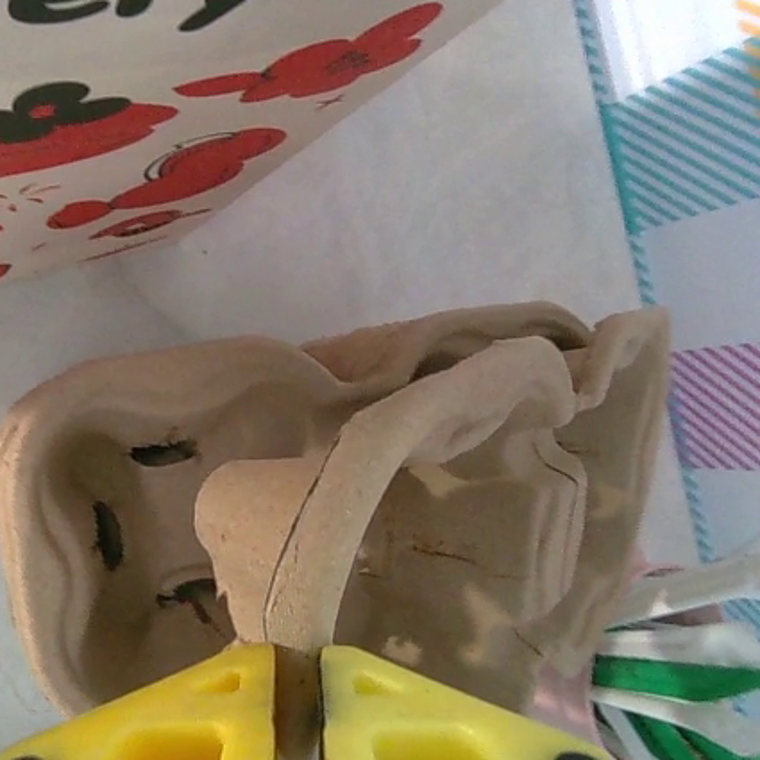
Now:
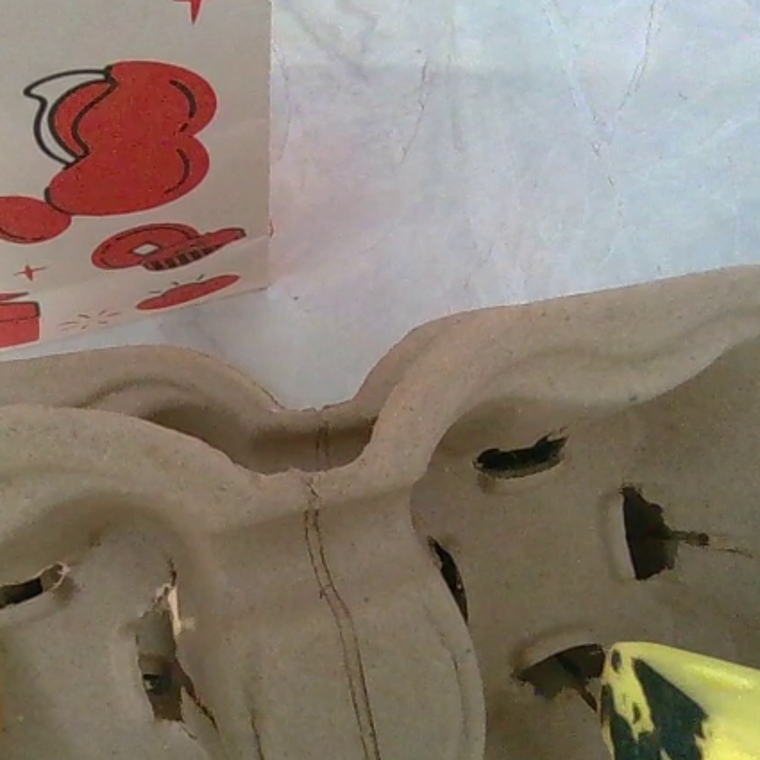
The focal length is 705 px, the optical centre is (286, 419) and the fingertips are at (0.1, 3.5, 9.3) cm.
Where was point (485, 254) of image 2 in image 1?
[348, 218]
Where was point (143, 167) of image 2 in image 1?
[195, 178]
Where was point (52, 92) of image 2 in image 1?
[191, 144]
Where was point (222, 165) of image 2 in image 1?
[244, 174]
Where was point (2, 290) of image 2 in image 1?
[0, 260]
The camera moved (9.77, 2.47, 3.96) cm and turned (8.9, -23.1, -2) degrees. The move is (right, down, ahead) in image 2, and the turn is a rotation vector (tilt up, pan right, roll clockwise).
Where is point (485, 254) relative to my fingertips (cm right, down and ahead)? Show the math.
Same point in image 1: (348, 218)
Lens distortion: small
Without the rotation = (348, 218) rotated by (-8.9, 23.1, 2) degrees = (662, 324)
Shift in x = 662 - 485 = 177 px
Pixels from centre = 662 - 286 = 376 px
Depth = (focal length * move right - pixels from centre * move ahead) / shift = (705 * 9.77 - 376 * 3.96) / 177 = (6887.85 - 1488.96) / 177 = 5398.89 / 177 = 30.5 cm
Right of the camera = (x - centre x) * depth / focal length = (485 - 286) * 30.5 / 705 = 8.6 cm
Down from the camera = (y - centre y) * depth / focal length = (254 - 419) * 30.5 / 705 = -7.1 cm
From the fingertips = (right, down, depth) - fingertips = (8.6, -7.1, 30.5) - (0.1, 3.5, 9.3) = (8.5, -10.6, 21.2) cm
Would the fingertips close on that exact spot? no
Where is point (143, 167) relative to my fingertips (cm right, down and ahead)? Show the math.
Same point in image 1: (195, 178)
Lens distortion: small
Without the rotation = (195, 178) rotated by (-8.9, 23.1, 2) degrees = (490, 293)
Shift in x = 490 - 143 = 347 px
Pixels from centre = 490 - 286 = 204 px
Depth = (focal length * move right - pixels from centre * move ahead) / shift = (705 * 9.77 - 204 * 3.96) / 347 = (6887.85 - 807.84) / 347 = 6080.01 / 347 = 17.5 cm
Right of the camera = (x - centre x) * depth / focal length = (143 - 286) * 17.5 / 705 = -3.5 cm
Down from the camera = (y - centre y) * depth / focal length = (167 - 419) * 17.5 / 705 = -6.3 cm
From the fingertips = (right, down, depth) - fingertips = (-3.5, -6.3, 17.5) - (0.1, 3.5, 9.3) = (-3.6, -9.8, 8.2) cm
Would the fingertips close on that exact spot? no
